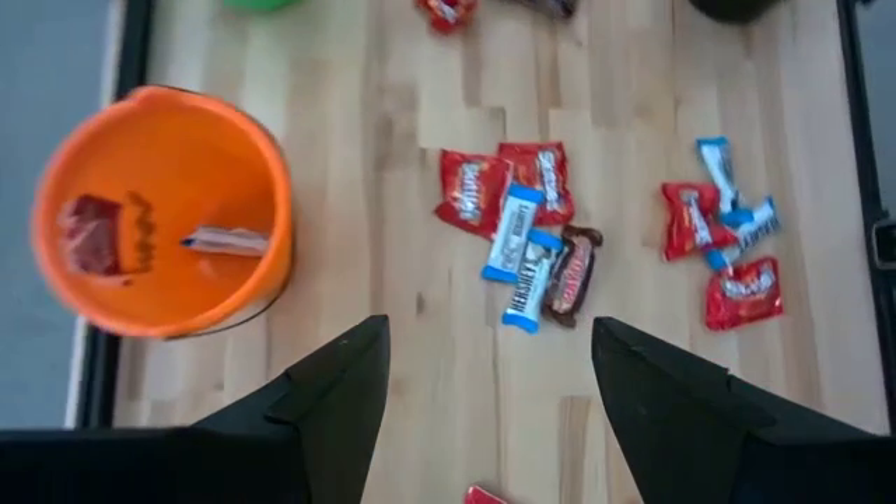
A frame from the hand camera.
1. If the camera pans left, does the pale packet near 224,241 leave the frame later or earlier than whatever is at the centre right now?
Later
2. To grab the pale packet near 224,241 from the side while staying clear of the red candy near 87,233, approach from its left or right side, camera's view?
Right
